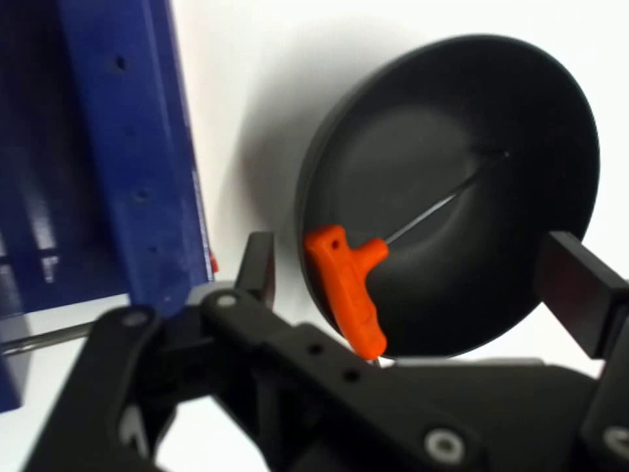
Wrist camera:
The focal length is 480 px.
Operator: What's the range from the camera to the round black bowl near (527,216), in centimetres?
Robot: Roughly 27.3 cm from the viewpoint.
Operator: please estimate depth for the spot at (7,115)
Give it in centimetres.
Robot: Maybe 20.6 cm.
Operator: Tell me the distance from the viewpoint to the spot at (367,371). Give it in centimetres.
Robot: Approximately 8.1 cm.
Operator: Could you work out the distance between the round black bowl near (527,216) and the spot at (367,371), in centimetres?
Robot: Best guess: 22.5 cm.
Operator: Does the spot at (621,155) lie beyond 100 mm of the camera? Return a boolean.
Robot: True
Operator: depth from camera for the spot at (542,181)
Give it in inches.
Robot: The depth is 10.4 in.
